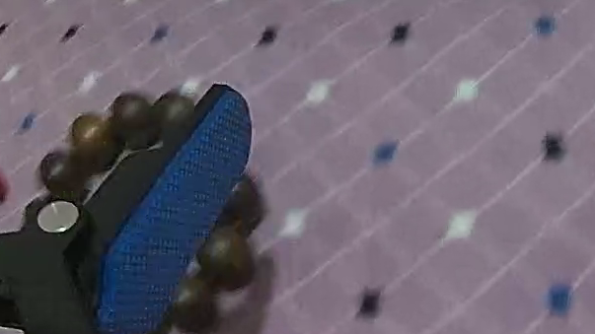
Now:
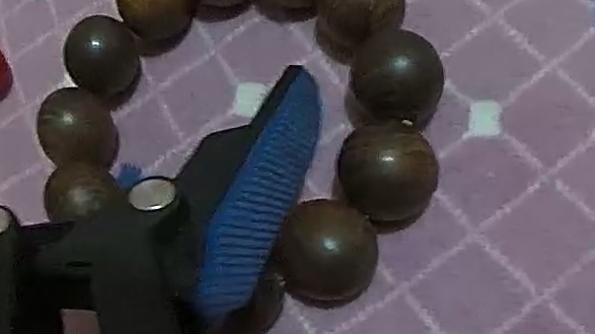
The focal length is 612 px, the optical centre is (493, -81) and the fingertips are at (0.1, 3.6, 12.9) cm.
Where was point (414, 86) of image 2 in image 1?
[238, 204]
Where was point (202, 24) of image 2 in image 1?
[129, 151]
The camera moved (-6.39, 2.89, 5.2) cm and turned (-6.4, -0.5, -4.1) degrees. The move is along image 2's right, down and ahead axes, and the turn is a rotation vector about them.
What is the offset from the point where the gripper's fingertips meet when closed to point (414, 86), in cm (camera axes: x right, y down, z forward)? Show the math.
Match in image 1: (238, 204)
Lens distortion: too large to triangulate
Depth ≈ 11.2 cm
Right of the camera ≈ -1.5 cm
Down from the camera ≈ 3.2 cm
From the fingertips = (right, down, depth) − fingertips = (-1.5, 3.2, 11.2) − (0.1, 3.6, 12.9) = (-1.6, -0.4, -1.7) cm
Would the fingertips close on that exact spot? yes
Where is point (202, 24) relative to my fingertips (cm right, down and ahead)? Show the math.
Match in image 1: (129, 151)
Lens distortion: too large to triangulate
Depth ≈ 13.5 cm
Right of the camera ≈ -7.1 cm
Down from the camera ≈ 2.5 cm
From the fingertips = (right, down, depth) − fingertips = (-7.1, 2.5, 13.5) − (0.1, 3.6, 12.9) = (-7.2, -1.1, 0.6) cm
Would the fingertips close on that exact spot? no
